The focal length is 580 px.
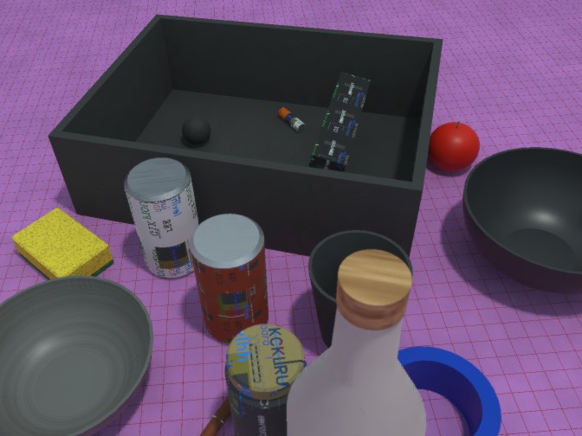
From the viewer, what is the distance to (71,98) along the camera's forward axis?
893 millimetres

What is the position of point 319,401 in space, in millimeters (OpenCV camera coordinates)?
(14, 92, 292)

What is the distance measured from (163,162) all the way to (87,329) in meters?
0.18

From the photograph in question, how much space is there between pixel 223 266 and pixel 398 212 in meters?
0.19

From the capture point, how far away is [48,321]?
22.19 inches

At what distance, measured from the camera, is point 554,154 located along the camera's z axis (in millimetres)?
664

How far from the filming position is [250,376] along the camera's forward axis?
41.6cm

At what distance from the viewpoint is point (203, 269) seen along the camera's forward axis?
49.6 centimetres

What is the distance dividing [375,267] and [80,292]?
0.41 m

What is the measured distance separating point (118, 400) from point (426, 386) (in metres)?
0.28

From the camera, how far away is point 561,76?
913 mm

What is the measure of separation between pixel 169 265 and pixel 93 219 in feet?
0.50

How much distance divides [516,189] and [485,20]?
1.613 feet

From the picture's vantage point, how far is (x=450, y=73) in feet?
3.04

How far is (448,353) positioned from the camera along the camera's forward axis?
508 millimetres

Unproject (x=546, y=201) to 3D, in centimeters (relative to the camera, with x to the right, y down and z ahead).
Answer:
(29.1, -1.8, 68.2)

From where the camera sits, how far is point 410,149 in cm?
78.5

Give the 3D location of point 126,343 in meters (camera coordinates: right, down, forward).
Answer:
(-0.159, 0.121, 0.553)
